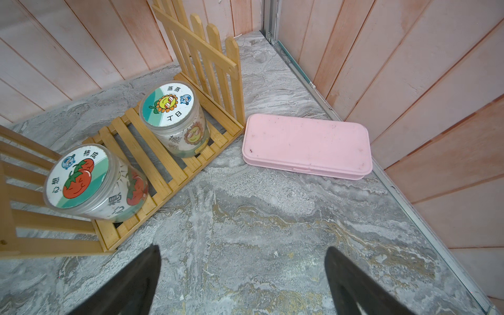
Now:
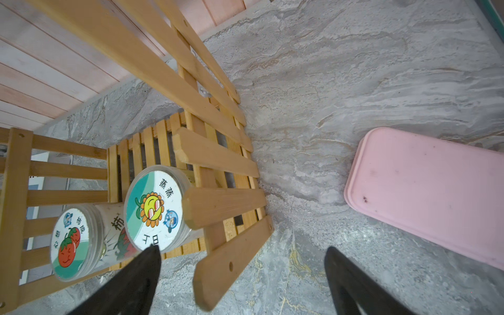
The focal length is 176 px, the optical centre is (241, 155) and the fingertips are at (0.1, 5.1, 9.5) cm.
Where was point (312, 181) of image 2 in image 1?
[224, 155]
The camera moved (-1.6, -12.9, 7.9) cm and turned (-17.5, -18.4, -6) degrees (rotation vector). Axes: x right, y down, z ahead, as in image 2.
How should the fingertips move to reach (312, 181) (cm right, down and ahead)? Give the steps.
In image 1: (224, 155)
Lens distortion: small
Without the rotation = (224, 155) rotated by (17.5, 18.4, 6) degrees = (285, 100)
Shift in y = 100 - 181 = -81 px
Pixels from centre = 100 - 155 = -55 px
Depth = (focal length * move down - pixels from centre * move ahead) / shift = (176 * (-12.9) - (-55) * 7.9) / (-81) = (-2270.4 - (-434.5)) / (-81) = -1835.9 / (-81) = 22.7 cm
Right of the camera: about 9.1 cm
Down from the camera: about 3.1 cm
From the fingertips = (right, down, depth) - fingertips = (9.1, 3.1, 22.7) - (0.1, 5.1, 9.5) = (9.0, -2.0, 13.2) cm
Between the fingers? no
